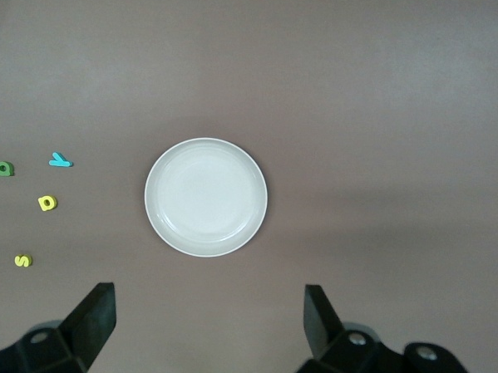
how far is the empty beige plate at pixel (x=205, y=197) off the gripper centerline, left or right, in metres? 0.033 m left
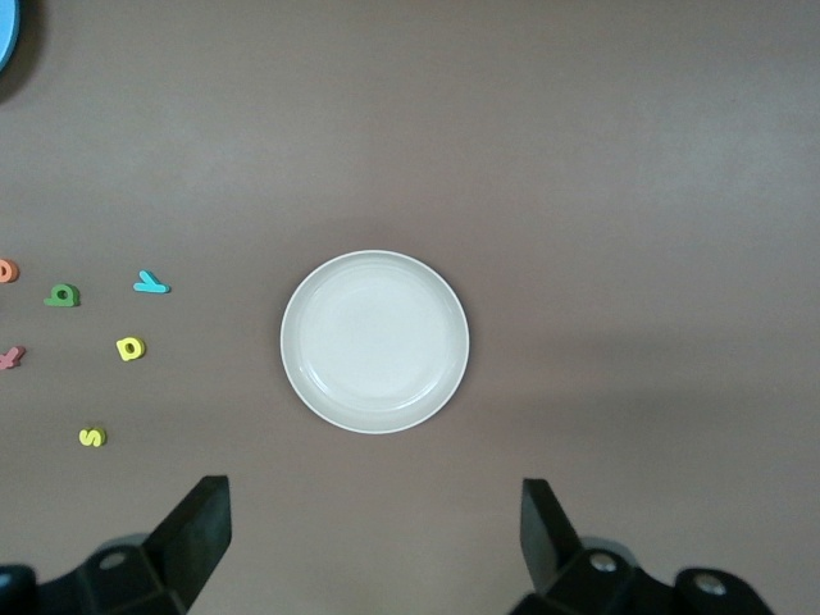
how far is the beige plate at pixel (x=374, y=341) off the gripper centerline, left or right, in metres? 0.028 m left
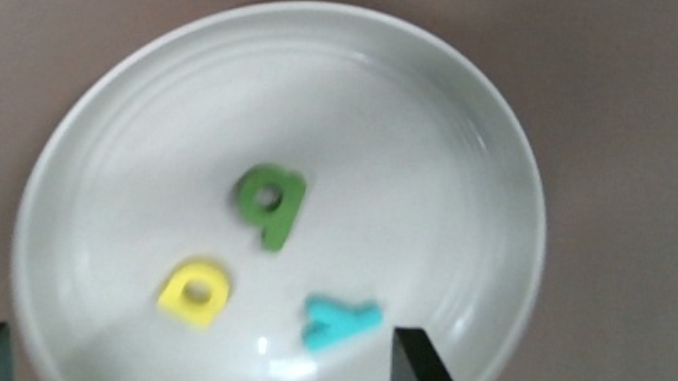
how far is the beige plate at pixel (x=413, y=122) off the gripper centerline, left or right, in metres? 0.075 m right
